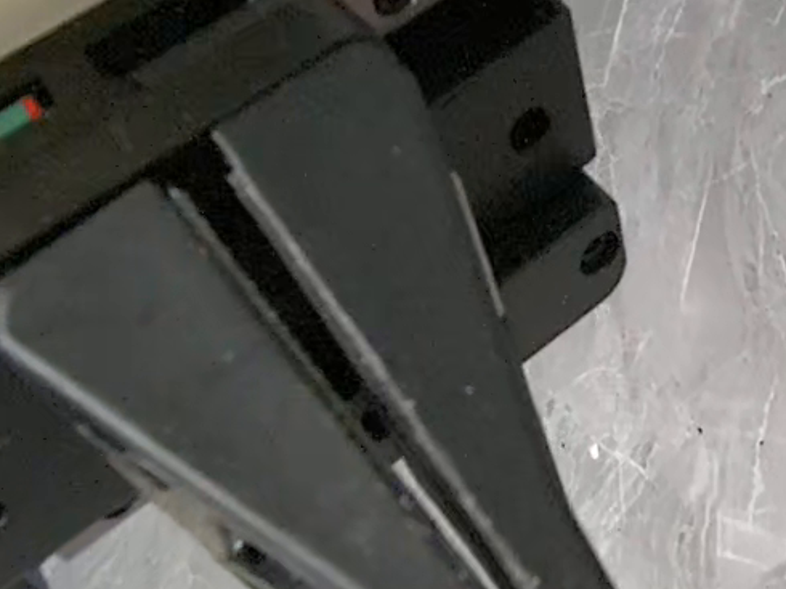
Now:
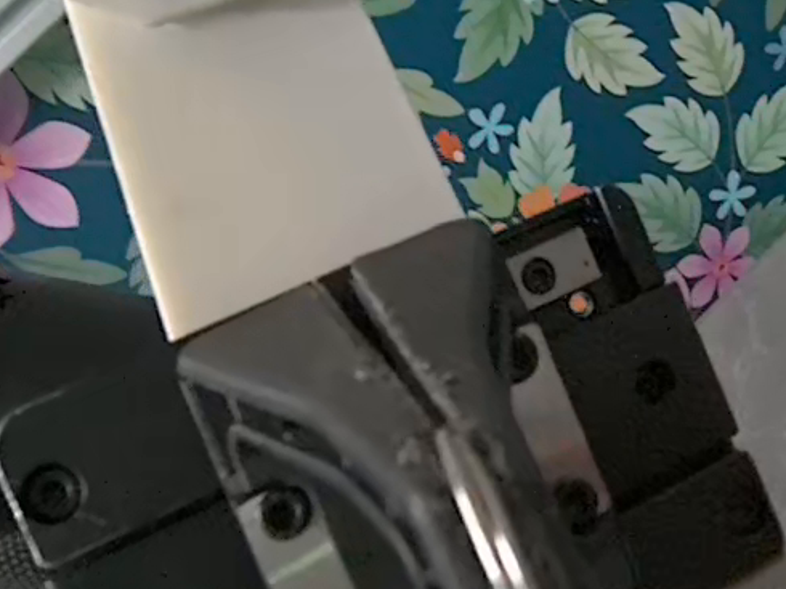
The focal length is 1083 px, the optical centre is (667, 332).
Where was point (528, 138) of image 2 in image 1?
out of view
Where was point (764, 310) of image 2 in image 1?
out of view
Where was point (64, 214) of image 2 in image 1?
out of view
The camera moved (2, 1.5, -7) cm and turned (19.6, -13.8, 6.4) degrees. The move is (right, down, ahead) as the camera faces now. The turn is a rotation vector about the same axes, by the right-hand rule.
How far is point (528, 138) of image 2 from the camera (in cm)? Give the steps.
Same point in image 1: out of view, so can't triangulate
Depth ~ 71.9 cm
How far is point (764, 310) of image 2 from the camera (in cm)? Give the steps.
Same point in image 1: out of view, so can't triangulate
Depth ~ 68.4 cm
